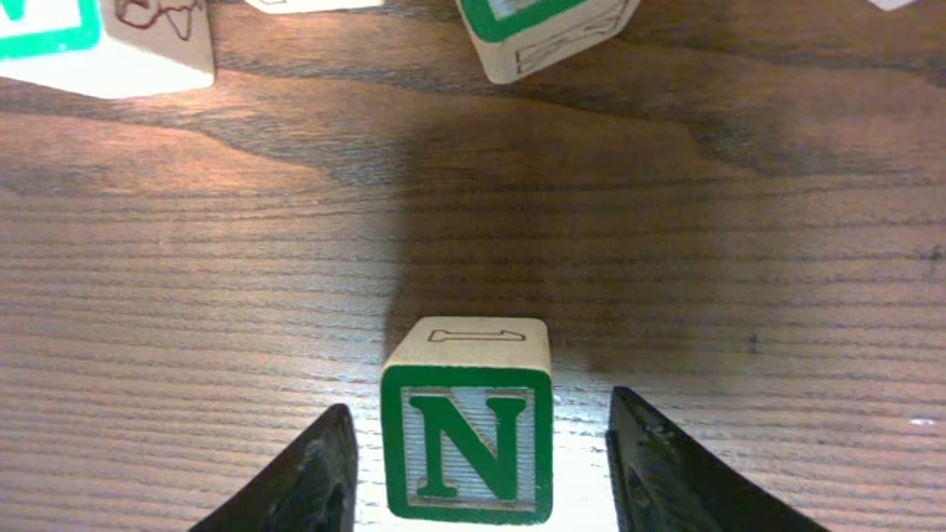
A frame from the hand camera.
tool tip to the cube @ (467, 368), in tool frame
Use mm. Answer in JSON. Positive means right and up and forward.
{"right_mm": 0, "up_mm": 22, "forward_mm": -6}

